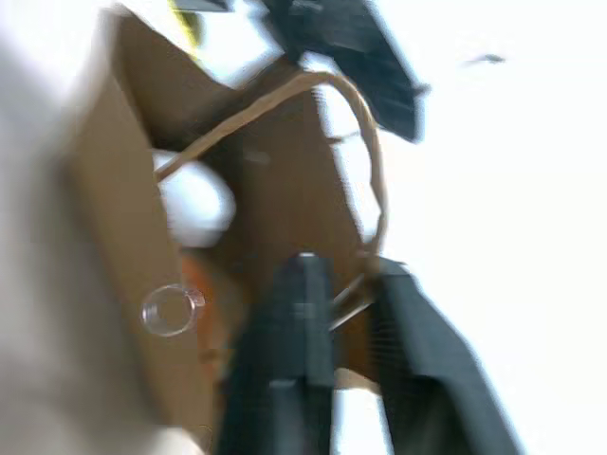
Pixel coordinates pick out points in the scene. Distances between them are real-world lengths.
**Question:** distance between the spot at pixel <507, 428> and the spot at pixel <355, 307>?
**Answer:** Roughly 4.3 centimetres.

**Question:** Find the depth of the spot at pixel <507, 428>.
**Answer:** Roughly 5.7 centimetres.

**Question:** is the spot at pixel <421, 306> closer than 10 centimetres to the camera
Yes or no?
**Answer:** Yes.

